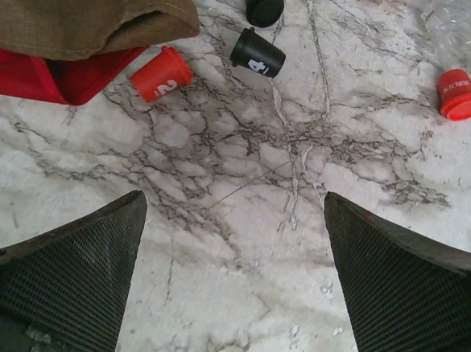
Q1. How far is it, along the gripper's heading, from the fingertips to the brown cloth seen at column 50, row 12?
A1. 157mm or so.

Q2. Which way is the brown cloth seen at column 50, row 12, left or right of the gripper jaws?
A2. Pretty sure it's left.

